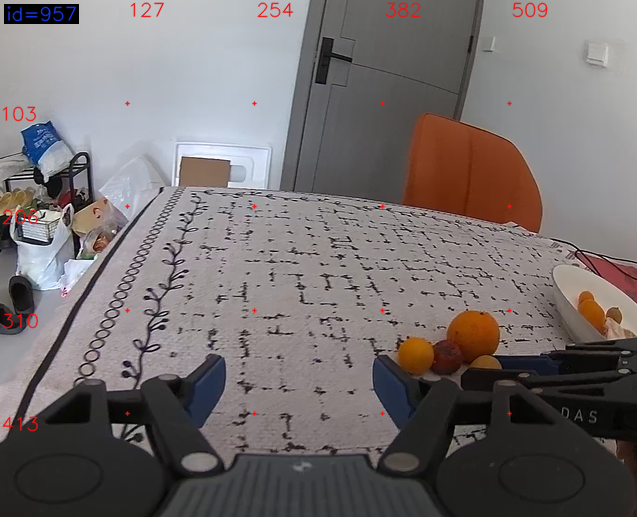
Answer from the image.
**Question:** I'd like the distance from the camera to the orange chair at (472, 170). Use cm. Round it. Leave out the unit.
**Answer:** 83

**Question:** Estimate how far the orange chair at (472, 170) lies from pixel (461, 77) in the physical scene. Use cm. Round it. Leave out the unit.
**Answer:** 110

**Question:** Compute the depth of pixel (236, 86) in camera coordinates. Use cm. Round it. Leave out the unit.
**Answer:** 144

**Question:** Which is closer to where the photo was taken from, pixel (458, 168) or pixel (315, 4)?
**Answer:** pixel (458, 168)

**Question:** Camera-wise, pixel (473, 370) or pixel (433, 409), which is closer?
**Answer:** pixel (433, 409)

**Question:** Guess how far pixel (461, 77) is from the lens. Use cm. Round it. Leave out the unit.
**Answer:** 156

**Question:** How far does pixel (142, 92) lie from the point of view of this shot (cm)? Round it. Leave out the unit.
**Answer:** 135

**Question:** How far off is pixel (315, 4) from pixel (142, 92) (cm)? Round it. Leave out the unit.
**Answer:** 91

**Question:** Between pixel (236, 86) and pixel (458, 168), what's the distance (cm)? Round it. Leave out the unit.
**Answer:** 112

